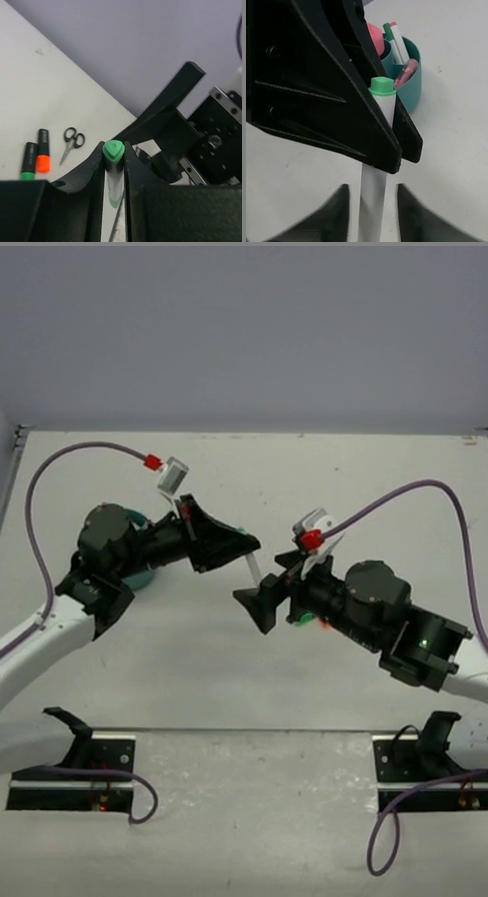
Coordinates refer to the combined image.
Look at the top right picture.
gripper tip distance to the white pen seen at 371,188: 0.013 meters
